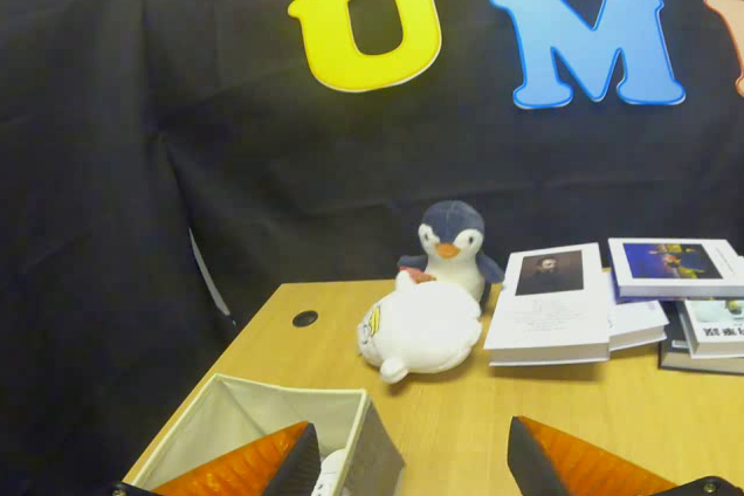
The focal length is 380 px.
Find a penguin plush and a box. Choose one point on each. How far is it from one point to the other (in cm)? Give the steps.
Penguin plush: pixel (455, 262), depth ≈ 61.1 cm
Box: pixel (242, 408), depth ≈ 40.7 cm
Difference in the image plane ≈ 34.4 cm
Depth difference = 61.1 − 40.7 = 20.4 cm
Total distance = √(difference in the image plane² + depth difference²) = √(34.4² + 20.4²) = 40.0 cm
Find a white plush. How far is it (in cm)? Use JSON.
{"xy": [419, 330], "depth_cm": 52.8}
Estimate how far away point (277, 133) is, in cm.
78.3
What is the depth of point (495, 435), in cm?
44.1
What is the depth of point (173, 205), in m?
0.883
